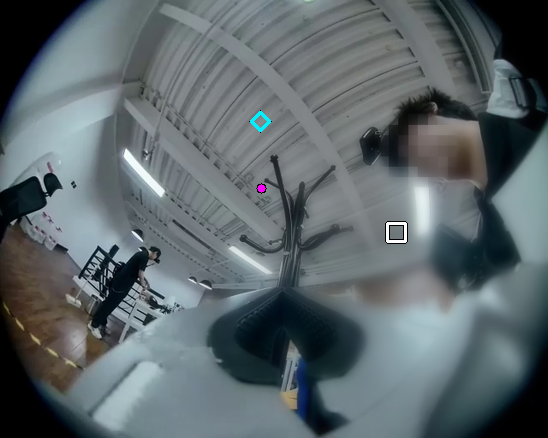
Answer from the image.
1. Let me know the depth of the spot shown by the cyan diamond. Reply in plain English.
The range from the camera to the spot shown by the cyan diamond is 4.6ft.
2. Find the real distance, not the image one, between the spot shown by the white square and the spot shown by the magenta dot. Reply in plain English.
Straight-line distance, the spot shown by the white square to the spot shown by the magenta dot: 9.0ft.
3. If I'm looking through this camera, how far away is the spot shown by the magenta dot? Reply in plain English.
The distance between the camera and the spot shown by the magenta dot comes out to 6.9ft.
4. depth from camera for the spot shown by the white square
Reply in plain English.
From the lens, the spot shown by the white square is about 6.7ft away.
